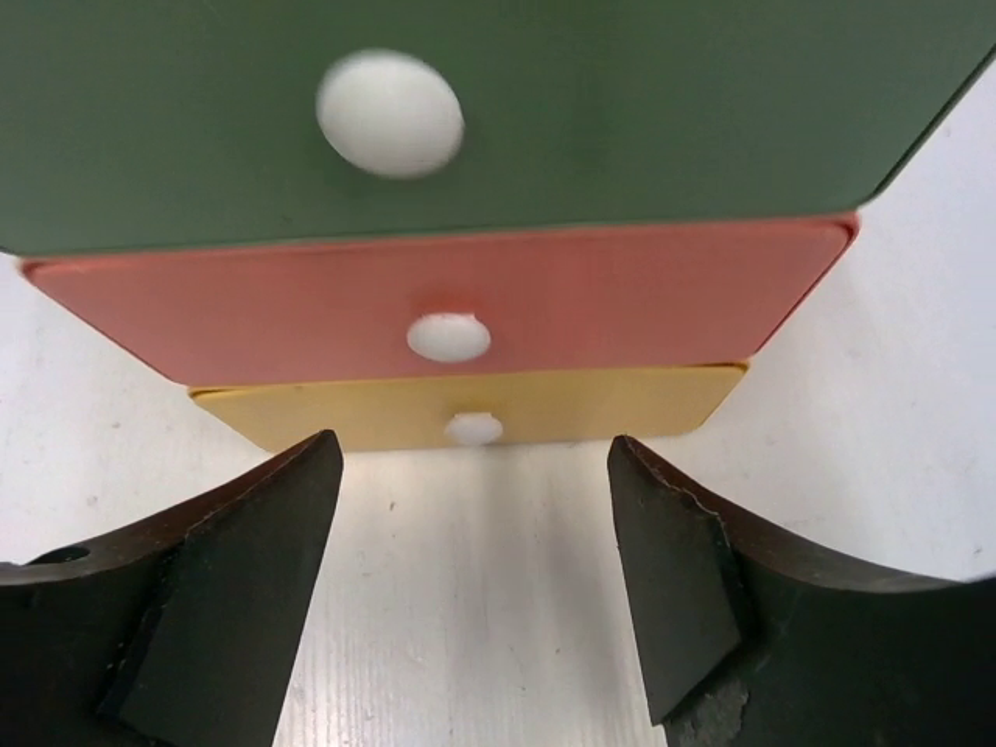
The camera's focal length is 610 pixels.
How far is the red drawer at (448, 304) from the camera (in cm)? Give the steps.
Actual size ≈ 17.9 cm
Edges: (85, 321), (810, 288)
Size in pixels = √((810 − 85)² + (321 − 288)²) = 726 px
Depth = focal length × actual size ÷ size in pixels = 610 × 17.9 ÷ 726 = 15.0 cm
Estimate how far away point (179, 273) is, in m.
0.134
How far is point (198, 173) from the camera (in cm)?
10.9
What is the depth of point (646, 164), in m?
0.108
